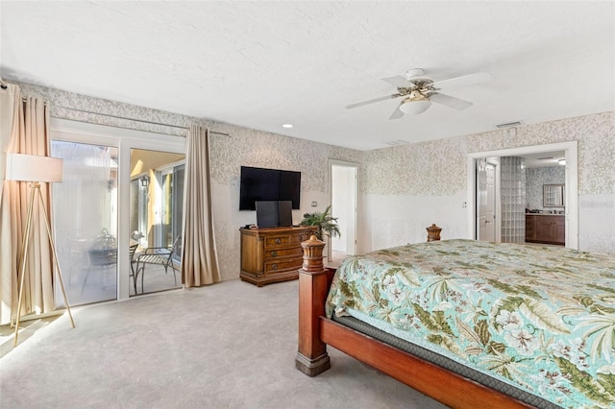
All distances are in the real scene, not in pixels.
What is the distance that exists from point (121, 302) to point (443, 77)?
4.36 metres

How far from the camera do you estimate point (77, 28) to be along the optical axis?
212cm

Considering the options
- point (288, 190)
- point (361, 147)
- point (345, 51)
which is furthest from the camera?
point (361, 147)

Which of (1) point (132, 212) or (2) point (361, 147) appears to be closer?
(1) point (132, 212)

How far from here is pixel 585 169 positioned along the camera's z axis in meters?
4.09

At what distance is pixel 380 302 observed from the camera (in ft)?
6.17

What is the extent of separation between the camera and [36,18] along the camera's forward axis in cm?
201

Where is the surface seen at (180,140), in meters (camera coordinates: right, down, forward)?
(-1.78, -0.89, 4.24)

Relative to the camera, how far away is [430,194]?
5738 millimetres

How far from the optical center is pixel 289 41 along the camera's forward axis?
227 centimetres

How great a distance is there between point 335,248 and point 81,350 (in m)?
5.70

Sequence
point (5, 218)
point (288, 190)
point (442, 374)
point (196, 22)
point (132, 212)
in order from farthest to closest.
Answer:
point (288, 190) > point (132, 212) > point (5, 218) > point (196, 22) > point (442, 374)

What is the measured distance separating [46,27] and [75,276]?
2657 mm

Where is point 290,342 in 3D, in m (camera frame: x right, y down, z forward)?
(-0.15, 1.21, 2.67)

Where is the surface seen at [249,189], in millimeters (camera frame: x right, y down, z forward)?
(-942, -241, 4918)

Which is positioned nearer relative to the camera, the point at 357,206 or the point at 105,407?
the point at 105,407

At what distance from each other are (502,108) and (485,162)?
1.89m

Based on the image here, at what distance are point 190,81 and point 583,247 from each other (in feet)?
17.5

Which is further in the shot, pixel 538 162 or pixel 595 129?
pixel 538 162

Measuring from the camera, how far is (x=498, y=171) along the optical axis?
604 centimetres

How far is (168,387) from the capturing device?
2.01 meters

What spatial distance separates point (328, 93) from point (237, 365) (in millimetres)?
2751

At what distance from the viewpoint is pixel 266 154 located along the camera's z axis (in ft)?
17.1
